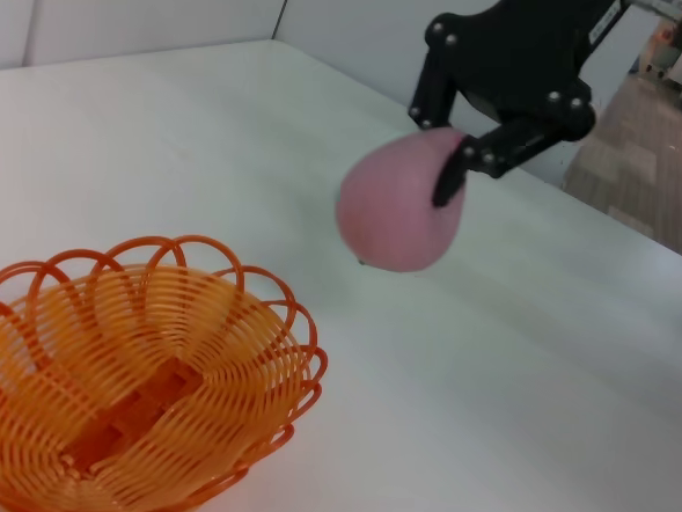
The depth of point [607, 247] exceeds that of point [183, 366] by 38.5 cm.
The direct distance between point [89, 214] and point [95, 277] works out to 11.0 cm.
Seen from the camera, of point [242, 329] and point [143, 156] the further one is point [143, 156].
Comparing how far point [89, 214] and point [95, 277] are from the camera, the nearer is point [95, 277].
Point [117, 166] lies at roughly 46.4 cm from the camera.
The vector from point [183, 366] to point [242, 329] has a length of 3.7 cm.
